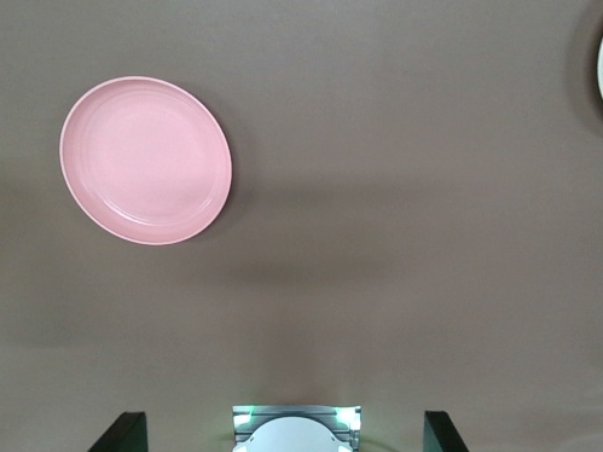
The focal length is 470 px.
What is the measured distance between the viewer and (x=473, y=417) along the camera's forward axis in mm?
702

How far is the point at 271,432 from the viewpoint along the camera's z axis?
0.684 meters

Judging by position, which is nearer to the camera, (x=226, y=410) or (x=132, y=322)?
(x=132, y=322)

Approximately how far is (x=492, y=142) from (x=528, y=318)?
261 mm

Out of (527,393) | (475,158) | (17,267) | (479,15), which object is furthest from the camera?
(527,393)

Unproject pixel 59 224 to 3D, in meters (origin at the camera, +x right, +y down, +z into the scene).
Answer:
(-0.307, -0.002, 0.604)

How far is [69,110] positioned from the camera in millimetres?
558

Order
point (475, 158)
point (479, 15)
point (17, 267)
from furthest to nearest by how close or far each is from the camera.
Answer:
1. point (17, 267)
2. point (475, 158)
3. point (479, 15)

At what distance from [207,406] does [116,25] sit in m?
0.523

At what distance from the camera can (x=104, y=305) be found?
0.641 meters

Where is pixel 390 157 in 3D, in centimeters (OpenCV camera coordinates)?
(10.9, -8.3, 57.2)

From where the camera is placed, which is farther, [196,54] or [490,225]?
[490,225]

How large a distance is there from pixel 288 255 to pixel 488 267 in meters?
0.270

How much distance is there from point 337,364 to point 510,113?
0.406 metres

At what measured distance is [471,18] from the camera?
0.521m

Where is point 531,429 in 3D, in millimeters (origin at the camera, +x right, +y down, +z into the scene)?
(362, 321, 709)

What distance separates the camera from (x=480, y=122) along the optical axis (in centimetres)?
55.7

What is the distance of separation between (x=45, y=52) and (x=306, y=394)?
0.554 metres

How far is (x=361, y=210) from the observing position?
0.595 meters

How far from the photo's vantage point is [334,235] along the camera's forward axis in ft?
1.988

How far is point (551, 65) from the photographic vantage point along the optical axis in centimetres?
53.6

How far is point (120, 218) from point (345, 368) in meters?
0.370

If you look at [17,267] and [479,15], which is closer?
[479,15]
